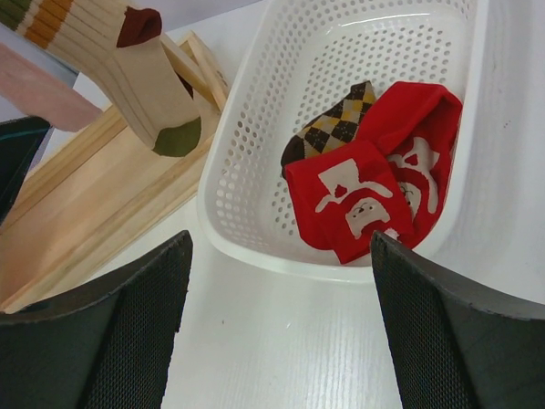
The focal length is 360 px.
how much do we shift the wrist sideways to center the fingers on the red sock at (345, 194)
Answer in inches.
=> For the red sock at (345, 194): 2.2in to the right.
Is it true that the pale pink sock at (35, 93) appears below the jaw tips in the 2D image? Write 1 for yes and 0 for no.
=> 0.
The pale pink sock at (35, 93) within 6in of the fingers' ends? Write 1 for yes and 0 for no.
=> 0
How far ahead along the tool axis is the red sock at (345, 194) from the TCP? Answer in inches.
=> Approximately 4.7in.
